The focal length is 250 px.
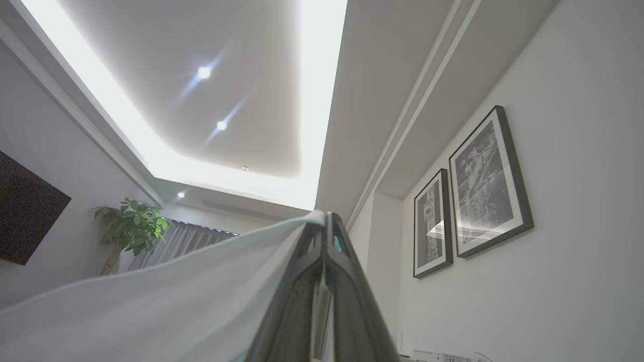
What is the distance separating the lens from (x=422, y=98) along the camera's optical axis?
5.222 feet

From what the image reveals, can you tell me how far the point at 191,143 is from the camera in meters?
2.979

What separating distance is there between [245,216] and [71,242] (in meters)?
2.139

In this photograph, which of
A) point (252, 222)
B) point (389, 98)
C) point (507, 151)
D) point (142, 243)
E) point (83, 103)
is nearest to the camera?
point (507, 151)

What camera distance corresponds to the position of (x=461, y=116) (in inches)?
58.93

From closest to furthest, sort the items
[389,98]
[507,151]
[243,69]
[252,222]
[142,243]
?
[507,151]
[389,98]
[243,69]
[142,243]
[252,222]

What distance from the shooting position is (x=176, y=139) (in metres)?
2.978

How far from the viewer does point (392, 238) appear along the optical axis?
2.102 meters

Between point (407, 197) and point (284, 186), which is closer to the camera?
point (407, 197)

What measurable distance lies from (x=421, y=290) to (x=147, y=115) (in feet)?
10.529

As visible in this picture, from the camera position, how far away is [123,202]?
3.137m

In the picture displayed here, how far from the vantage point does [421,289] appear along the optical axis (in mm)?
1534

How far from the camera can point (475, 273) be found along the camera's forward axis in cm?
106.3

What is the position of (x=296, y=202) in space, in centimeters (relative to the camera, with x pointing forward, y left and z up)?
(337.0, 35.1, -2.6)

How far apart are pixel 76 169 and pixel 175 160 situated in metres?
1.040

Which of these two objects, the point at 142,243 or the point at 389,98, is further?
the point at 142,243

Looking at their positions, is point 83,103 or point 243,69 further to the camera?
point 83,103

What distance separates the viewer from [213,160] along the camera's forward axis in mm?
3173

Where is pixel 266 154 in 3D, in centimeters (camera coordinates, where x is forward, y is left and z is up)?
(282.3, 63.2, 53.4)

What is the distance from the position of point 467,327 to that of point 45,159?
11.776 ft

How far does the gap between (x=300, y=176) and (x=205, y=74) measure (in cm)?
142.3

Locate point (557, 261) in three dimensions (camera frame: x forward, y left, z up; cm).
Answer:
(70.2, -68.8, -17.8)

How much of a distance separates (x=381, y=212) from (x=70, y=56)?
3.090 metres
